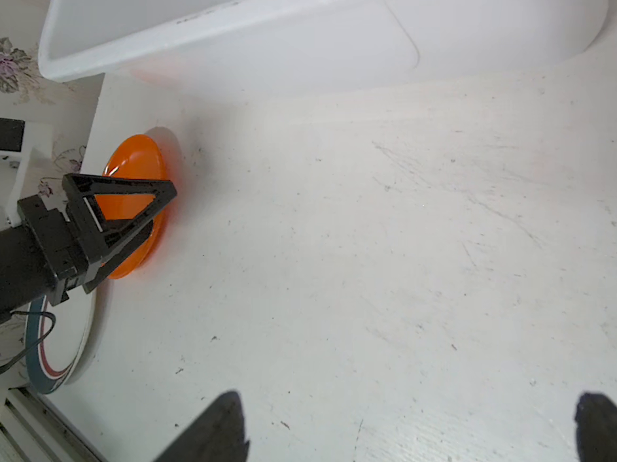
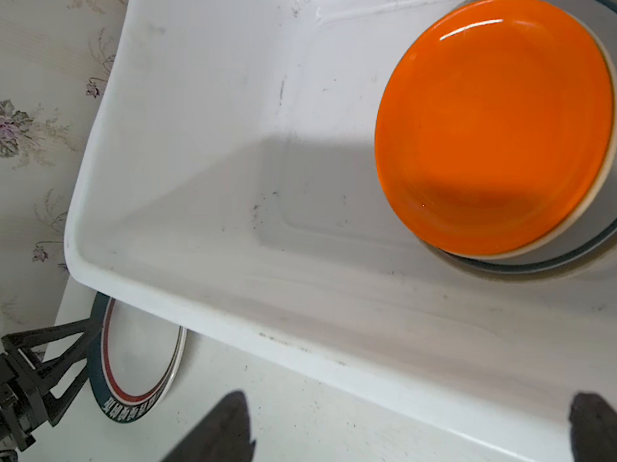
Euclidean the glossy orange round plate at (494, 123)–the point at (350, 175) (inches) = 6
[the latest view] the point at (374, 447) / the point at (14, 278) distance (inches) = 23
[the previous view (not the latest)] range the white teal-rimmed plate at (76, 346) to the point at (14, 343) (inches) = 8
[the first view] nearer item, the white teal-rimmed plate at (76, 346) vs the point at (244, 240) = point at (244, 240)
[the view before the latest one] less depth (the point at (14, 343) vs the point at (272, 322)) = point at (272, 322)
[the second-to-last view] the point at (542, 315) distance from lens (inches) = 9
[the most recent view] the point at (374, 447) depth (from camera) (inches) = 14
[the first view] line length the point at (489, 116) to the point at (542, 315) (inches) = 5
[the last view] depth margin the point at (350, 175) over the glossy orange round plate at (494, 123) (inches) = 5
